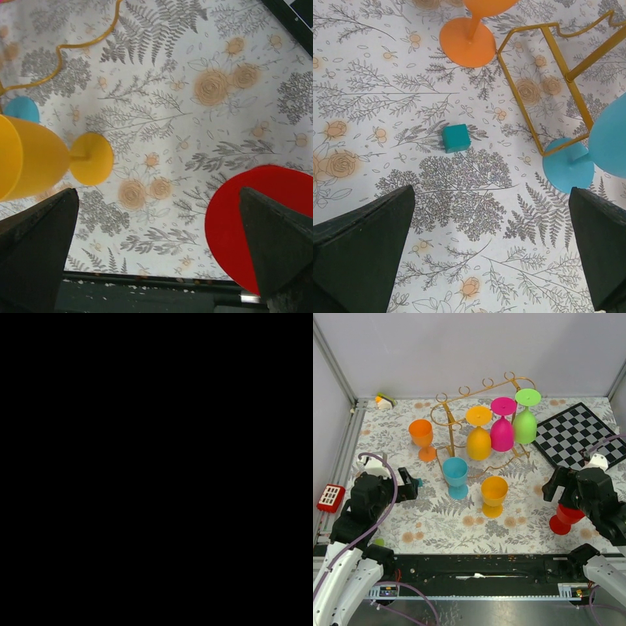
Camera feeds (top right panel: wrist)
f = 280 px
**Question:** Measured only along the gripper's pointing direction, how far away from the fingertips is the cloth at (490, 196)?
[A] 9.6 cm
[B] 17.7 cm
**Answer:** [A]

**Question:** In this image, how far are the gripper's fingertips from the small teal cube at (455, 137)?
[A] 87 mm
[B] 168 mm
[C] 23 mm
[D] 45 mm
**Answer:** [B]

